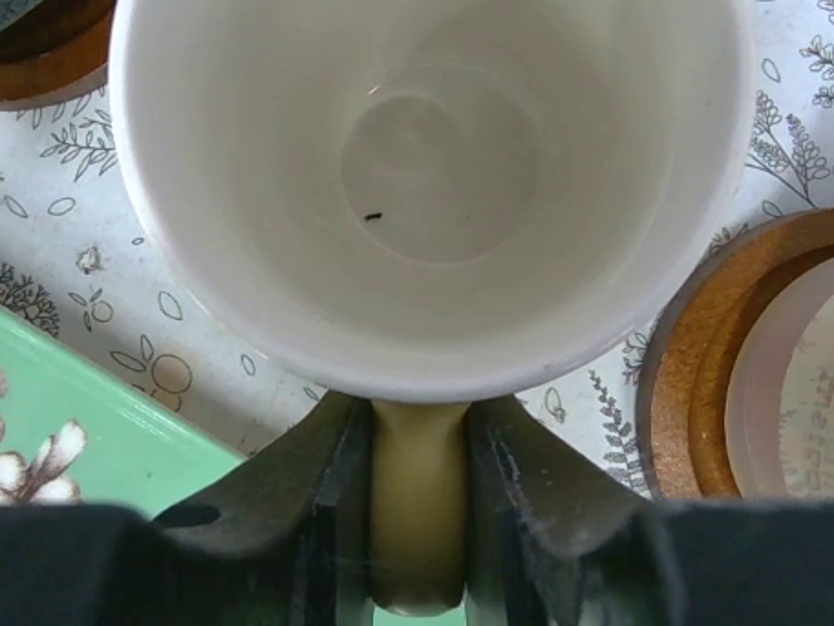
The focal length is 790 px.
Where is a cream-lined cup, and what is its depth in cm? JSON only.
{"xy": [430, 43], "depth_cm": 14.6}
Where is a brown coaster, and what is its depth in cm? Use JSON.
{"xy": [769, 255], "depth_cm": 19.8}
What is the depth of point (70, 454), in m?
0.205
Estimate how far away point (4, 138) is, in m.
0.206
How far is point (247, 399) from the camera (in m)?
0.209
